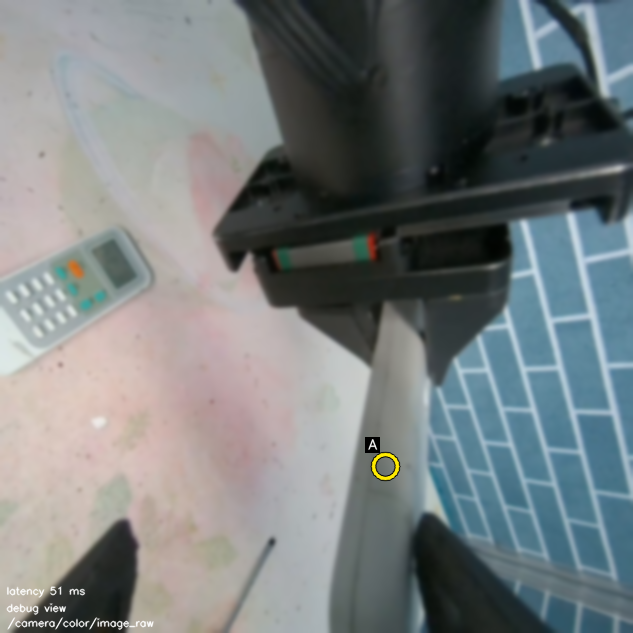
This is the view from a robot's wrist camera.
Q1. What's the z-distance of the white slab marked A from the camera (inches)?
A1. 3.7

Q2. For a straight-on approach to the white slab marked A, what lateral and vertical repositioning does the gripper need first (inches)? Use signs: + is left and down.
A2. -1.2, -0.7

